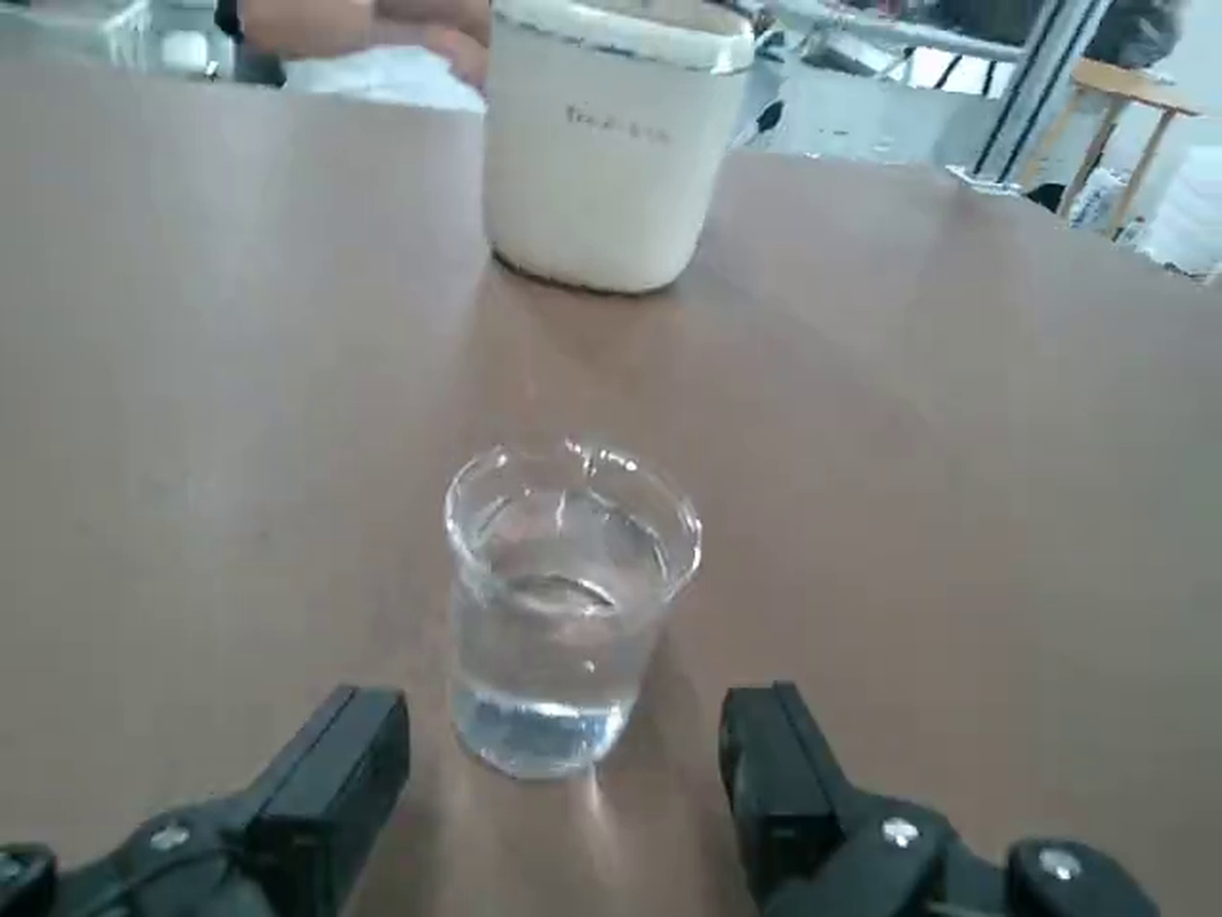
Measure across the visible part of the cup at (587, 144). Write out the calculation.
Actual span ≈ 12.4 cm
Endpoints: (486, 142), (727, 147)
Span in pixels = √((727 - 486)² + (147 - 142)²) = 241 px
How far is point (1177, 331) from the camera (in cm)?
55.5
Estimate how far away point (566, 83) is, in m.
0.34
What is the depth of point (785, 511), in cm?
29.8
